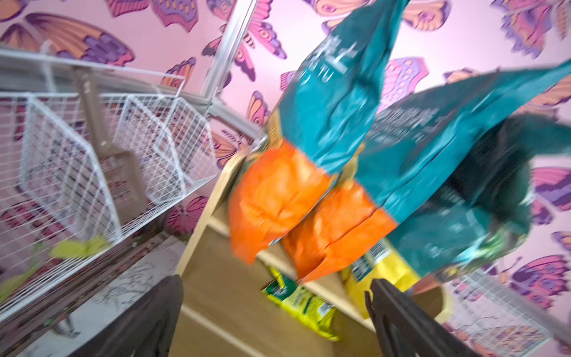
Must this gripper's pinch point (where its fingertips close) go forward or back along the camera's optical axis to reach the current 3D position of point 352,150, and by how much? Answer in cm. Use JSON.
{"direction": "forward", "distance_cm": 10.4}

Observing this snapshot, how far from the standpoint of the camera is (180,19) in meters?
0.356

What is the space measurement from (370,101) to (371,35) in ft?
0.180

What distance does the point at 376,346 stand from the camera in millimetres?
296

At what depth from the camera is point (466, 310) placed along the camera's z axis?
0.511 m

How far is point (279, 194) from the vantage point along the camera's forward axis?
7.96 inches

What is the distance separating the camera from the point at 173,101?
1.275 feet

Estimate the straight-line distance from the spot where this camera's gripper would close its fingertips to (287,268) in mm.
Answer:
167

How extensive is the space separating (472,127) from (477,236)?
0.342ft

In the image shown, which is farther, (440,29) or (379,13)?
(440,29)

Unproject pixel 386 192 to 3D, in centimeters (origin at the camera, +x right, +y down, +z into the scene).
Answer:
(11.2, 1.7, 20.4)

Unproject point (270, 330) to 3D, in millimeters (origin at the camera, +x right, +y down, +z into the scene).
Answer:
(-11, 243, 334)

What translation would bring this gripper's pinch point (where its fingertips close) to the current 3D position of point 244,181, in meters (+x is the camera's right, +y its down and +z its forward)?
(-0.036, -0.044, 0.129)

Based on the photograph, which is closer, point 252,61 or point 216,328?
point 216,328

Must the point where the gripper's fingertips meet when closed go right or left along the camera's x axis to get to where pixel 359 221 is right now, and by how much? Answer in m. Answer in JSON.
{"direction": "right", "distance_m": 0.089}

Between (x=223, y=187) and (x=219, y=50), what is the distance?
38.9 cm

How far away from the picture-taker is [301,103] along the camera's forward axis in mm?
215

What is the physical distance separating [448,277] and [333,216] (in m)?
0.142

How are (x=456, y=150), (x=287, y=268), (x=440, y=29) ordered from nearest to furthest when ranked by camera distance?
(x=456, y=150)
(x=287, y=268)
(x=440, y=29)

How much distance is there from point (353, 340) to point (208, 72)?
23.74 inches

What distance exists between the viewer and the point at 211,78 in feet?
1.638

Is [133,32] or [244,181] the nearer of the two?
[244,181]

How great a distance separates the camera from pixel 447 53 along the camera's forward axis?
1.403ft

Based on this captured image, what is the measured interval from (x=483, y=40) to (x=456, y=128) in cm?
41.3

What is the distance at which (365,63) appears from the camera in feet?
0.614

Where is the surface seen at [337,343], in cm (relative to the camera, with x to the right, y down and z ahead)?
(11.1, 28.5, 36.0)

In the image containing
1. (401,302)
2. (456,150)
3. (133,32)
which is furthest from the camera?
(133,32)
